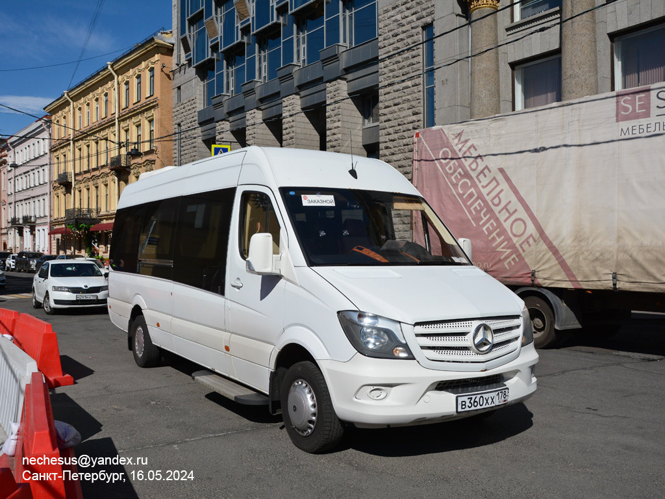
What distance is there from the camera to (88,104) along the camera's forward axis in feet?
165

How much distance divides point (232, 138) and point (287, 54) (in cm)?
588

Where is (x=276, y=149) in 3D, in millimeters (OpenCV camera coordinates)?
(-542, -962, 5973)

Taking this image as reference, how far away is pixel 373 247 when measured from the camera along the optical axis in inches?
215

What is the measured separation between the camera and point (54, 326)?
13789 millimetres

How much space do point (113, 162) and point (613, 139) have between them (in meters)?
41.1

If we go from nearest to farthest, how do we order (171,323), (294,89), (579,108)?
(171,323), (579,108), (294,89)

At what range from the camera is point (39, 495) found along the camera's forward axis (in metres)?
3.21

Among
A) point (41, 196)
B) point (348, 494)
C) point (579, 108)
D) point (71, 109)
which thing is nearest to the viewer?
point (348, 494)

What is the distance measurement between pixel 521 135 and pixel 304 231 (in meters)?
5.38

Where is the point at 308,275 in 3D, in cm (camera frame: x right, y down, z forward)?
(-19, 20, 490)

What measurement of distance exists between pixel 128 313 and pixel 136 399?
2.33 meters

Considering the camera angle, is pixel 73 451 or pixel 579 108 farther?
pixel 579 108

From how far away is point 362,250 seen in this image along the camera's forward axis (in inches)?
212

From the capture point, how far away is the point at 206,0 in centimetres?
3000

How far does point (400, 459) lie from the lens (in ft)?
15.7

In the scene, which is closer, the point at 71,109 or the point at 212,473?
the point at 212,473

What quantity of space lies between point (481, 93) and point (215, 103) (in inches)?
653

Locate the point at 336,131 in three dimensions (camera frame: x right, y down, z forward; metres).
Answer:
(0.12, -4.09, 21.45)

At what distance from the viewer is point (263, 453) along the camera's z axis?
16.1 feet

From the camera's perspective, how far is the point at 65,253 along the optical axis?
51469mm

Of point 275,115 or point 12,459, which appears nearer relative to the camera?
point 12,459

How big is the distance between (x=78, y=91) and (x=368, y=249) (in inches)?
2065
